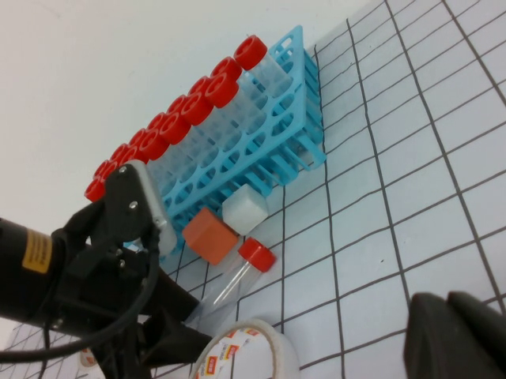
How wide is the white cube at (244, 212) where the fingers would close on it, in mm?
About 43 mm

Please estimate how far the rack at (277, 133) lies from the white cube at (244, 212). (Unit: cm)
About 7.9 cm

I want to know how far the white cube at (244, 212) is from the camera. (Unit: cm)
About 44.0 cm

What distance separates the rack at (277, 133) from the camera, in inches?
About 17.3 in

